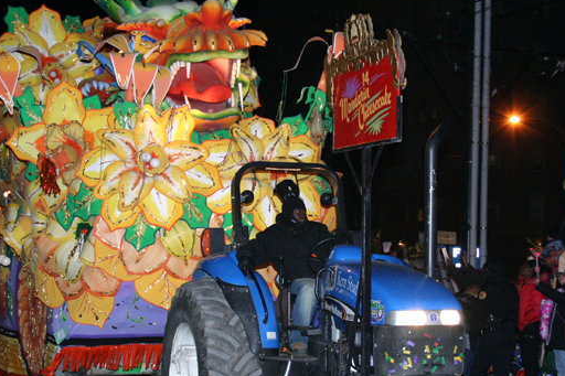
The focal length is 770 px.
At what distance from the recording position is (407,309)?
16.5ft

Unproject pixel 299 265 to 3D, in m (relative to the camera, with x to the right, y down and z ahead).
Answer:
(0.14, 0.62, 6.18)

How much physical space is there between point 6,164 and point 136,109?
286 cm

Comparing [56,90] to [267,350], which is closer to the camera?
[267,350]

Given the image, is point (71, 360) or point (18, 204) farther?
point (18, 204)

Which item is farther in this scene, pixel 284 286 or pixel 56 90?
pixel 56 90

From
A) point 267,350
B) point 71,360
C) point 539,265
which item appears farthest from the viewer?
point 539,265

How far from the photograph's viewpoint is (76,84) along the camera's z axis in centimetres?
917

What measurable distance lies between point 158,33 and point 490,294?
4761 mm

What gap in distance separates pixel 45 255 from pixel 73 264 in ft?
1.16

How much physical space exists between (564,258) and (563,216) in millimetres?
29615

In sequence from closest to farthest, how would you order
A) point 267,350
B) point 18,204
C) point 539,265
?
point 267,350
point 18,204
point 539,265

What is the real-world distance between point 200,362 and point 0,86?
173 inches

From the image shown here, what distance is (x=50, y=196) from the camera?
27.2 ft

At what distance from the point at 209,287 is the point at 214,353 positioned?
79 cm

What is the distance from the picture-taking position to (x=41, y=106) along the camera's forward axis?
28.5 ft

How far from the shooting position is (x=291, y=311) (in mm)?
6157

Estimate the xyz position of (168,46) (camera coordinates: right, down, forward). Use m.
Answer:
(-1.22, -1.50, 8.28)

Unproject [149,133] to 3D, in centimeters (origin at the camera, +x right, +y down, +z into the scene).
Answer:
(-136, -55, 795)

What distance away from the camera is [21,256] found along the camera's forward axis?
28.0 feet

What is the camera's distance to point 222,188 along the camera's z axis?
26.8 feet

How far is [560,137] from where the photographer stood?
3853cm

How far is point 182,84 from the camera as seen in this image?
332 inches
